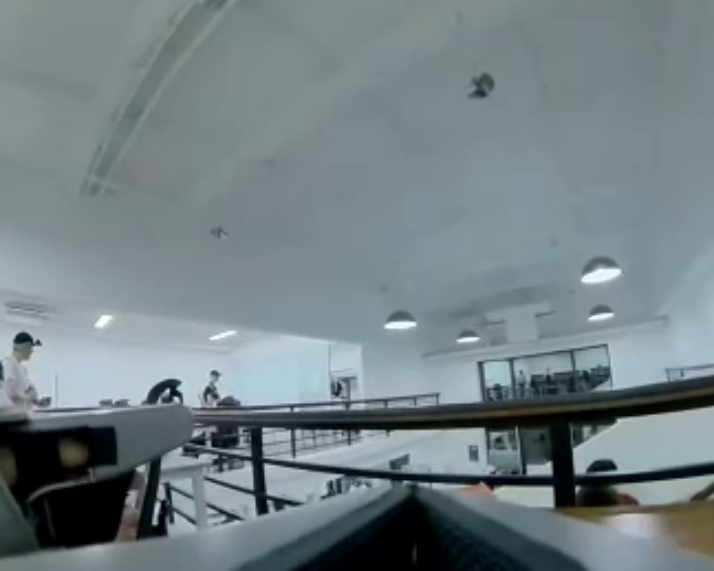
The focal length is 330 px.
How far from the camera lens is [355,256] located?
4972 mm

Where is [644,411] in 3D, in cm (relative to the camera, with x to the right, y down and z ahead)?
(66.3, 28.3, 55.7)

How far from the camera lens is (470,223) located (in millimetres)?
4112

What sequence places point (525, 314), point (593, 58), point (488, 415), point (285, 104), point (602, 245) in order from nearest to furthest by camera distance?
point (488, 415), point (593, 58), point (285, 104), point (602, 245), point (525, 314)

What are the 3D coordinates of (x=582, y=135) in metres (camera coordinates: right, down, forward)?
(2.084, -1.526, 2.642)

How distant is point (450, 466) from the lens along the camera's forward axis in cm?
708.4

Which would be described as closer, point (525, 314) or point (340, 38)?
point (340, 38)

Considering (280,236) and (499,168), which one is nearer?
(499,168)

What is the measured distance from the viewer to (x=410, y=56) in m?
2.270

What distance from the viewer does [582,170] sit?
3.033 meters

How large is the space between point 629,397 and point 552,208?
3.752 metres

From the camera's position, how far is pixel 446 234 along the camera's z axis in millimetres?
4379

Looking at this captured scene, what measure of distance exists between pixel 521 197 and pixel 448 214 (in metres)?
0.910

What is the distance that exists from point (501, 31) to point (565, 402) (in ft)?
8.270

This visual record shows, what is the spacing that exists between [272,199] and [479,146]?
231.7 centimetres

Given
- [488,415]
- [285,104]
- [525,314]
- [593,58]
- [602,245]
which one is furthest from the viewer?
[525,314]

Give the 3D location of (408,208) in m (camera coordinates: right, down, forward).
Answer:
(0.602, -0.937, 3.968)

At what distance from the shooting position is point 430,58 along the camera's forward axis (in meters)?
2.267

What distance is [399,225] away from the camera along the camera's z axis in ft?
14.011

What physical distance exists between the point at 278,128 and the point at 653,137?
3.616 metres

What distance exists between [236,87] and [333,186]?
144.4cm

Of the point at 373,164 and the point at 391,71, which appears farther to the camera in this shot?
the point at 373,164

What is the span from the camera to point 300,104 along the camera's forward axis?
2.735 m
